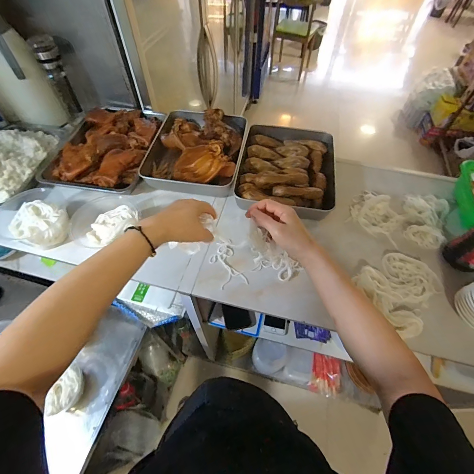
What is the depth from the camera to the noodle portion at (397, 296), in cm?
54.4
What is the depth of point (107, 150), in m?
0.713
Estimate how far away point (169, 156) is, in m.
0.712
